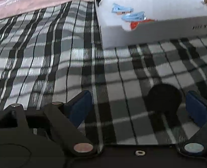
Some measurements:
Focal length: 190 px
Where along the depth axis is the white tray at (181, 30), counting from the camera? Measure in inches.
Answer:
About 9.1 inches from the camera.
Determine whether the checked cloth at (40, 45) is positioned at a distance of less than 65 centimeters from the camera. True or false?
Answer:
true
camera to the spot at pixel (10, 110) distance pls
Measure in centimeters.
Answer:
Looks like 9.4 centimeters.
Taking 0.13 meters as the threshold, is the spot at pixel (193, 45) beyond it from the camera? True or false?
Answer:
true
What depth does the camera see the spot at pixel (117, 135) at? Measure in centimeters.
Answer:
That's 16.3 centimeters.
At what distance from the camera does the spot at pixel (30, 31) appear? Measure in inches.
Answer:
Its depth is about 12.2 inches.
